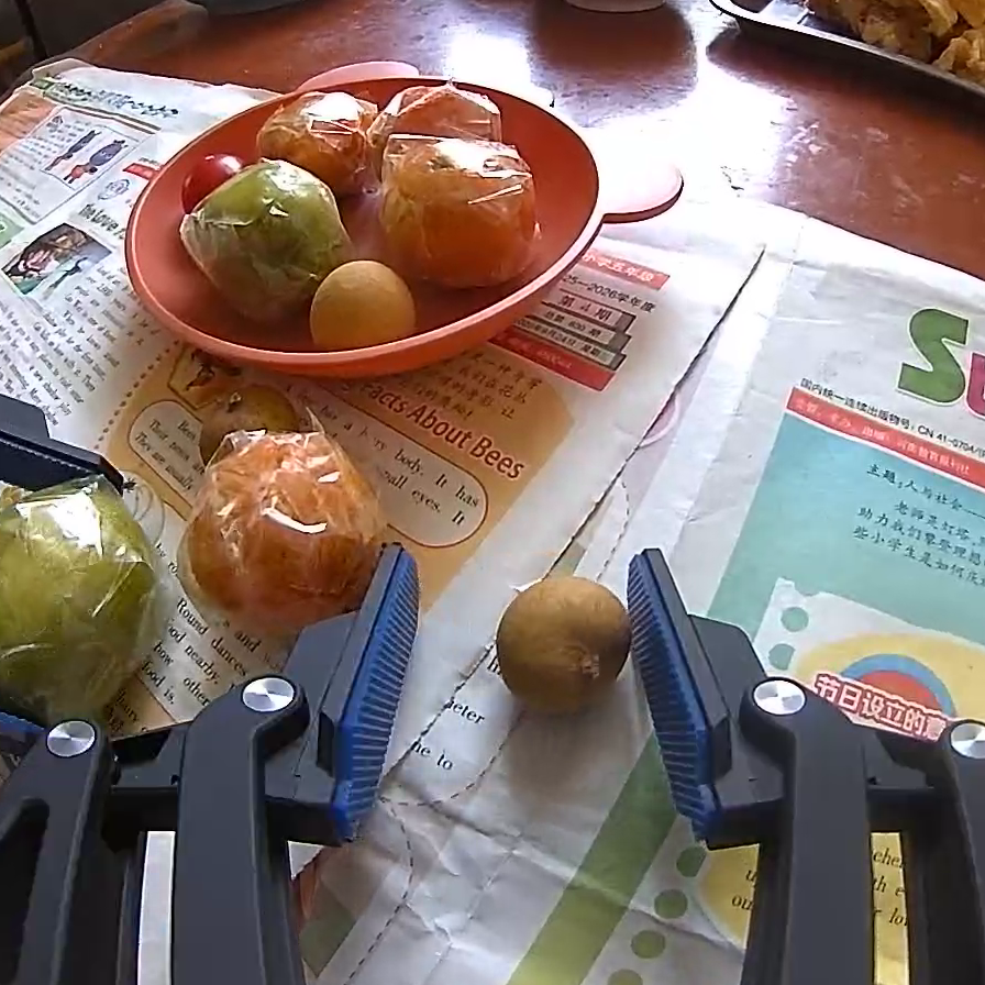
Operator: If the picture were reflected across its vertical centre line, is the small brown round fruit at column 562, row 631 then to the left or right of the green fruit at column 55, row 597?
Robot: left
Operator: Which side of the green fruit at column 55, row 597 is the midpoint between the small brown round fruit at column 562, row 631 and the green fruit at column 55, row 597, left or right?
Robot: right
